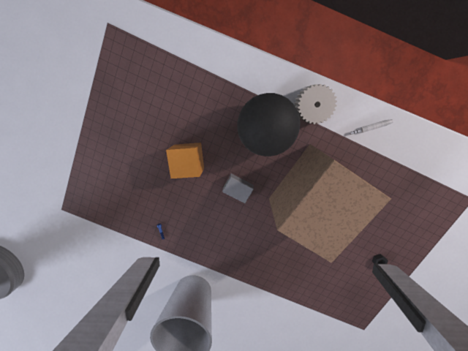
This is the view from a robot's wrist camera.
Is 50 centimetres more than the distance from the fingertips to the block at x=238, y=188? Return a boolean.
true
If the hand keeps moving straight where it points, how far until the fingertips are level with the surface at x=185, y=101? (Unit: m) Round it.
0.21 metres
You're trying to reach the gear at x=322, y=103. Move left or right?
right
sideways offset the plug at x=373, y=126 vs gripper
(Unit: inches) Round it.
right 6 inches
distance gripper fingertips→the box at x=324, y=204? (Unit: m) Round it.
0.15 metres
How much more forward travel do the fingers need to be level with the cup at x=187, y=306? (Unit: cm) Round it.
15 centimetres
